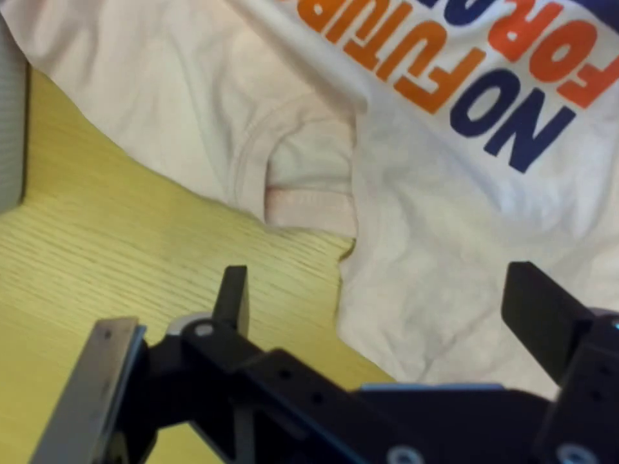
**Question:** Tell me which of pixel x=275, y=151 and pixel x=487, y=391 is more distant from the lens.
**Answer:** Pixel x=275, y=151

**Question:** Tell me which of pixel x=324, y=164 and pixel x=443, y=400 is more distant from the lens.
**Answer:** Pixel x=324, y=164

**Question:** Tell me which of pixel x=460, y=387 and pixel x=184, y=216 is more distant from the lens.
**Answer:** Pixel x=184, y=216

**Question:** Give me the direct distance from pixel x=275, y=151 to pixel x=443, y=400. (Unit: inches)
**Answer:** 9 inches

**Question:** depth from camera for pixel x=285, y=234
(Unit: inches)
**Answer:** 12 inches

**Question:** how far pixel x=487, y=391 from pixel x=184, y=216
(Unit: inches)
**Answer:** 10 inches

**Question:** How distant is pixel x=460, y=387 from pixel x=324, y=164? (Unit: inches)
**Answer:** 8 inches

